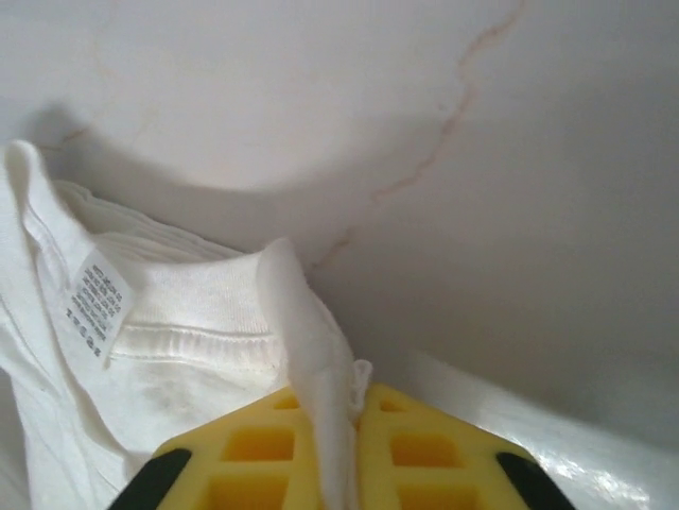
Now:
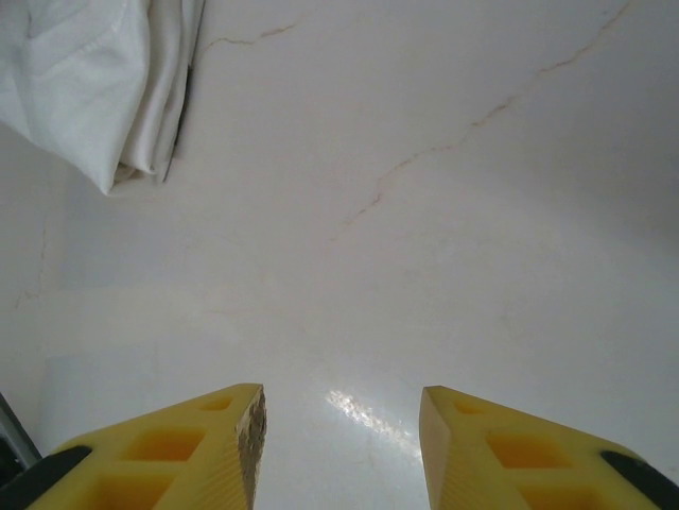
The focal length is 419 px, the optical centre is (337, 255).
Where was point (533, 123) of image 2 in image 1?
[384, 270]
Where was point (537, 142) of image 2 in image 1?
[395, 296]
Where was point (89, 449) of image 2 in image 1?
on the gripper
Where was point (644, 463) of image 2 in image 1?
on the gripper
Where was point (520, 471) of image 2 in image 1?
on the gripper
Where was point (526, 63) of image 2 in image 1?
[357, 182]
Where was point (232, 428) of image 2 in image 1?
on the gripper
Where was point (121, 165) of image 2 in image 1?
out of view
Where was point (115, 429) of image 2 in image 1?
on the gripper
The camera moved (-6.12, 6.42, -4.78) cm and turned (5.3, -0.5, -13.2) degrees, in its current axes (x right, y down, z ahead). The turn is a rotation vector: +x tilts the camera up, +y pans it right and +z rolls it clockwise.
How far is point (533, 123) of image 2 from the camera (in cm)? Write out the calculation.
In image 1: (384, 270)
Lens distortion: small
Without the rotation = (384, 270) rotated by (-5.3, 0.5, 13.2) degrees = (379, 320)
Shift in y = 320 - 123 = 197 px
Pixels from centre = 320 - 255 = 65 px
Depth = (focal length * move down - pixels from centre * move ahead) / shift = (419 * 6.42 - 65 * (-4.78)) / 197 = (2689.98 - (-310.7)) / 197 = 3000.68 / 197 = 15.2 cm
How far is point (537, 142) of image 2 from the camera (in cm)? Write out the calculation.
In image 1: (395, 296)
Lens distortion: small
Without the rotation = (395, 296) rotated by (-5.3, 0.5, 13.2) degrees = (384, 348)
Shift in y = 348 - 142 = 206 px
Pixels from centre = 348 - 255 = 93 px
Depth = (focal length * move down - pixels from centre * move ahead) / shift = (419 * 6.42 - 93 * (-4.78)) / 206 = (2689.98 - (-444.54)) / 206 = 3134.52 / 206 = 15.2 cm
